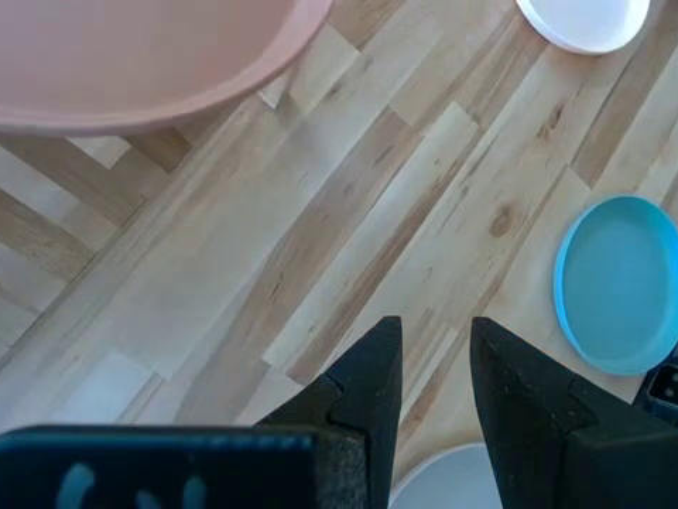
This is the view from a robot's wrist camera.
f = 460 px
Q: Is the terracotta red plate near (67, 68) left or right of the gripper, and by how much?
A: left 11.3 centimeters
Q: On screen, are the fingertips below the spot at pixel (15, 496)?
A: no
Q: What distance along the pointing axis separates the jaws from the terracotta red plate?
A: 5.3 centimeters
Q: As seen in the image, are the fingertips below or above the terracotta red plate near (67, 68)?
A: below
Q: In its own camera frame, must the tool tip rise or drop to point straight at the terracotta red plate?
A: up
